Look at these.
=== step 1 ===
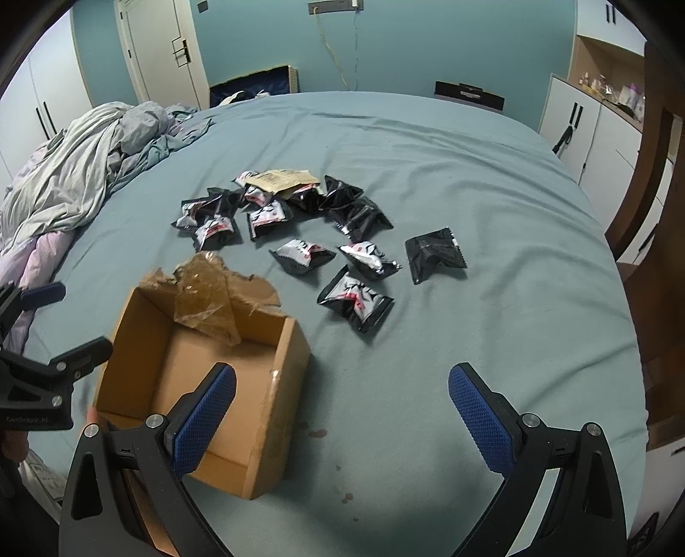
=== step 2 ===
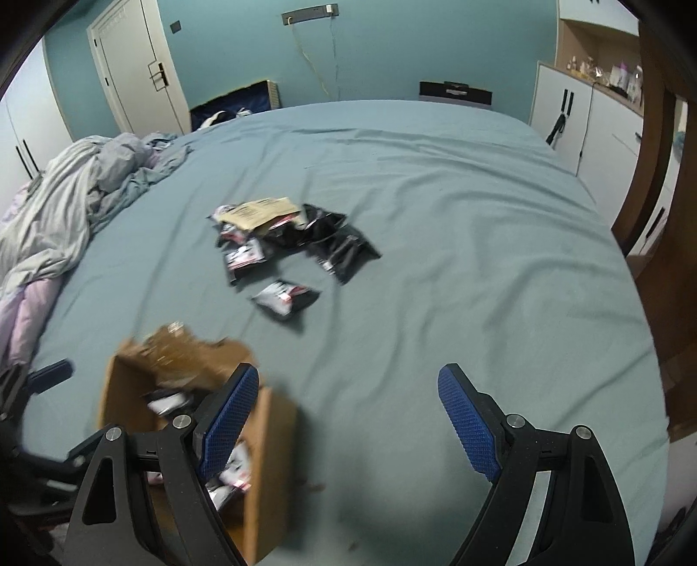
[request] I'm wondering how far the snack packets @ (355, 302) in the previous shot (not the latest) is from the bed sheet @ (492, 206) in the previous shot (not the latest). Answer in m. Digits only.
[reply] 0.278
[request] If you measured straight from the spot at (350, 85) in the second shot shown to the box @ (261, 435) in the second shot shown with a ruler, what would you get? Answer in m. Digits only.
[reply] 1.782
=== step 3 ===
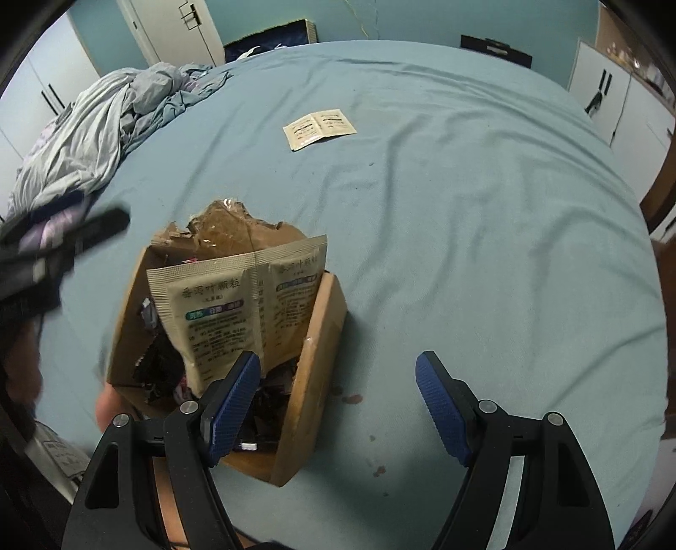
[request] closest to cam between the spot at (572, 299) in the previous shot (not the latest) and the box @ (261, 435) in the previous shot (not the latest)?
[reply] box @ (261, 435) in the previous shot (not the latest)
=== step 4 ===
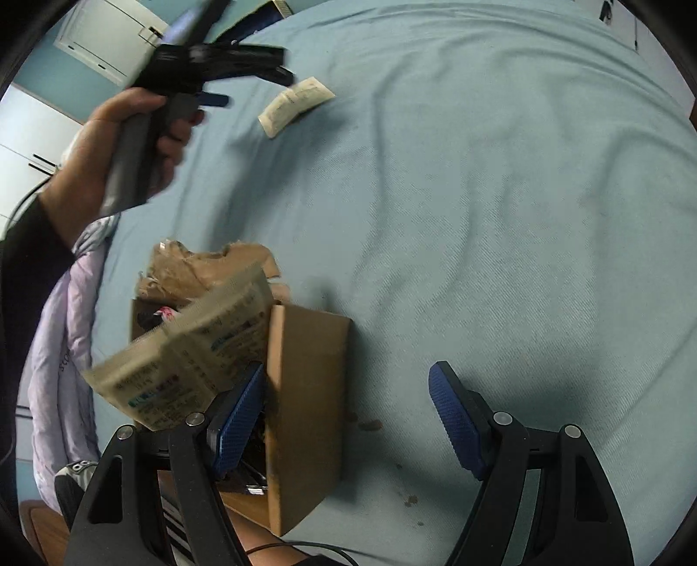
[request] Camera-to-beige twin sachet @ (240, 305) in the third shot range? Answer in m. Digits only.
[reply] 0.114
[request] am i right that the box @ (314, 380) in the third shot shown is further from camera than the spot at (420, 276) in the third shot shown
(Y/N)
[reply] N
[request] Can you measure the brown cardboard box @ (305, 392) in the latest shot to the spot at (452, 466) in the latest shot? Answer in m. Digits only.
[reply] 0.097
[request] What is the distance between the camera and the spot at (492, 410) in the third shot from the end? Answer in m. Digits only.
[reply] 0.077
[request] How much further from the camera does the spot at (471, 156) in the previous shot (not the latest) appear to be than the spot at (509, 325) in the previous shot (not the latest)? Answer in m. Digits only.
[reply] 0.080
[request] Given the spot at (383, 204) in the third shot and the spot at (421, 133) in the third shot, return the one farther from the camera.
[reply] spot at (421, 133) in the third shot
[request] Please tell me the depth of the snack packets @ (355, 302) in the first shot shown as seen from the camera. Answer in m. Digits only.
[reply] 0.233
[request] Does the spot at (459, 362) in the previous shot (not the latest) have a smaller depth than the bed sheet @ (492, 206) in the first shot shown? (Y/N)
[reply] Y
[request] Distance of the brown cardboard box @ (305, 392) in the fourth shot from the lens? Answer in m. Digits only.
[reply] 0.120
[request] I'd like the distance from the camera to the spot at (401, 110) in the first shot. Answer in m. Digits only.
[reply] 0.567
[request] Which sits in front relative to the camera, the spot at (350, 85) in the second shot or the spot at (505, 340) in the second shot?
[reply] spot at (505, 340) in the second shot
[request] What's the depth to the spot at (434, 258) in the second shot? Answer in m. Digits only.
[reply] 0.295
